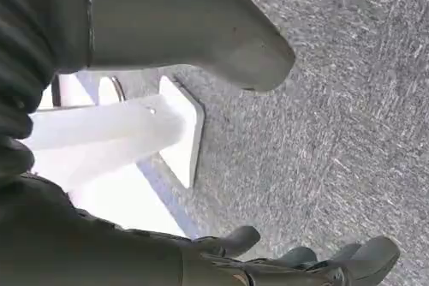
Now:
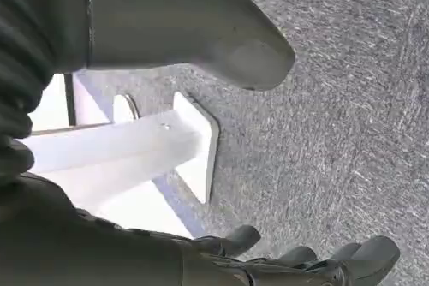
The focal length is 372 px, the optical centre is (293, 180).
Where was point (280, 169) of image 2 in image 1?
[263, 155]
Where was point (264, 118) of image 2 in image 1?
[248, 105]
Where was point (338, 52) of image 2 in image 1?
[322, 42]
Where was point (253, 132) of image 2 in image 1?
[238, 118]
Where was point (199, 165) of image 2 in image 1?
[183, 150]
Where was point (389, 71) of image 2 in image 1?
[369, 62]
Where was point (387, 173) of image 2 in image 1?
[364, 161]
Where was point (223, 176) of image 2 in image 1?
[208, 162]
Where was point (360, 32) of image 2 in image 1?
[343, 22]
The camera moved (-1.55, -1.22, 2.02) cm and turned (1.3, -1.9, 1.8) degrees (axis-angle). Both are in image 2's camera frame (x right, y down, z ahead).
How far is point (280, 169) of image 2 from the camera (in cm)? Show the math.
Match in image 1: (263, 155)
Lens distortion: small
With the camera's turn undone = (263, 155) rotated by (-1.3, 1.9, -1.8) degrees = (275, 164)
Shift in x = 275 - 280 = -5 px, too small to triangulate
Depth by eye ~ 97.2 cm
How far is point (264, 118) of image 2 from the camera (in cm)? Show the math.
Match in image 1: (248, 105)
Lens distortion: small
With the camera's turn undone = (248, 105) rotated by (-1.3, 1.9, -1.8) degrees = (258, 115)
Shift in x = 258 - 264 = -6 px, too small to triangulate
Depth by eye ~ 97.1 cm
